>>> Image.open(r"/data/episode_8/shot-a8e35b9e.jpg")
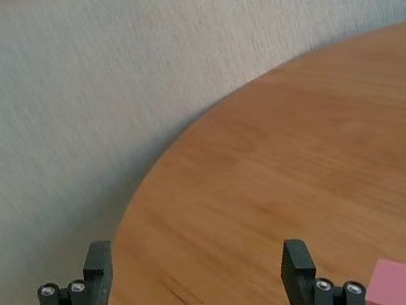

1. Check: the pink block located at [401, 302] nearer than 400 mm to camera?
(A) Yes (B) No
(A)
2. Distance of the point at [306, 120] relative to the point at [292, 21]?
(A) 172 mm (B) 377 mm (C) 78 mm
(A)
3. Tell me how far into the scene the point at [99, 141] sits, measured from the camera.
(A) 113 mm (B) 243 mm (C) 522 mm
(C)
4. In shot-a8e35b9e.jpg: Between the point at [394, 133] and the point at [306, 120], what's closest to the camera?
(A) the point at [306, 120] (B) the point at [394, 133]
(B)
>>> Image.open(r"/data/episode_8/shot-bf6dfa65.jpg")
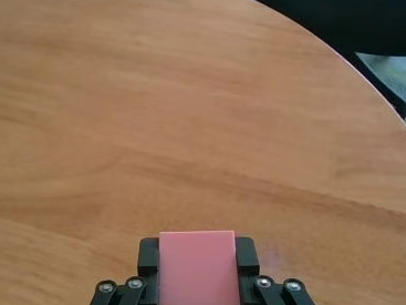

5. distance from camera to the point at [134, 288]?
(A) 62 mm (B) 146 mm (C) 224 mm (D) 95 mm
(B)
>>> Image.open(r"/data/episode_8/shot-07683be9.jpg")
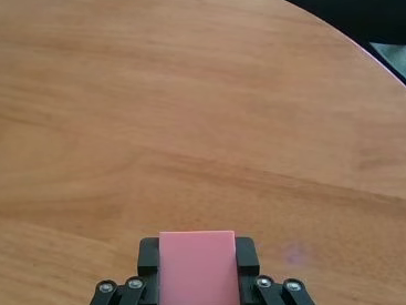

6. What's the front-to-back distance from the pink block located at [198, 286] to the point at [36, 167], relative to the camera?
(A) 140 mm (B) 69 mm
(A)
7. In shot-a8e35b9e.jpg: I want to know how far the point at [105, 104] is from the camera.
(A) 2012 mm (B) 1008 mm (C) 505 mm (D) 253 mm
(C)
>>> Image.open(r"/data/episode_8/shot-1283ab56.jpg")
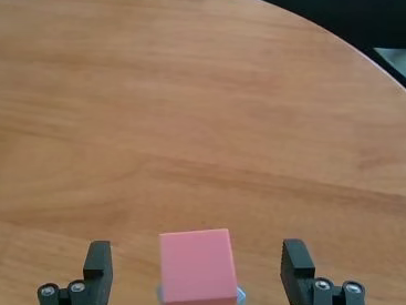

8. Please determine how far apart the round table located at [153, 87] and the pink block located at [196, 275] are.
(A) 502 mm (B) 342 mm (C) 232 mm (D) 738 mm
(C)
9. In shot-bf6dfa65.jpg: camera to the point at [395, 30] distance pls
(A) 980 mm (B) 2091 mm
(A)
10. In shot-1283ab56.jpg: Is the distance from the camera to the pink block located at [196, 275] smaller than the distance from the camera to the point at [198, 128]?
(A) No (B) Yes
(B)
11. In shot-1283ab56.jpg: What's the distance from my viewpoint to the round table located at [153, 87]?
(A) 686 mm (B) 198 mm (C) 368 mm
(C)
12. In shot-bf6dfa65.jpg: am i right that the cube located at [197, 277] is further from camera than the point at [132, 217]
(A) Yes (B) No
(B)
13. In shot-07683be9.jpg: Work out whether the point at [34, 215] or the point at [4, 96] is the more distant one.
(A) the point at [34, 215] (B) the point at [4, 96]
(B)
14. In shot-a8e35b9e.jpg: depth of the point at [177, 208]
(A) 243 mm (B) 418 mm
(B)
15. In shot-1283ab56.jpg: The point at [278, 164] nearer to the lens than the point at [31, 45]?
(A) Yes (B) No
(A)
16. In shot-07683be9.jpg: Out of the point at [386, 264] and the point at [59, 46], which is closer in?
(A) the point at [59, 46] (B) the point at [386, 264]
(B)
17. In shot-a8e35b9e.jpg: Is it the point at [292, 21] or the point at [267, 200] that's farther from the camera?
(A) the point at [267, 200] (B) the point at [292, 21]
(B)
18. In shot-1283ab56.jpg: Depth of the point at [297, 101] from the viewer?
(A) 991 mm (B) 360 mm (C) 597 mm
(B)
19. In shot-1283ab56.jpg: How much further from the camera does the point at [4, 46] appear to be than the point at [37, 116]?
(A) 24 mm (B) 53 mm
(B)
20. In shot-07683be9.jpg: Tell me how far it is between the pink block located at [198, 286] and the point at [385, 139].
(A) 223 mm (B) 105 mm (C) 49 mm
(A)
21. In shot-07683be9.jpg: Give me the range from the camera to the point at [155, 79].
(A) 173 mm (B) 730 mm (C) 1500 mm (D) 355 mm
(D)
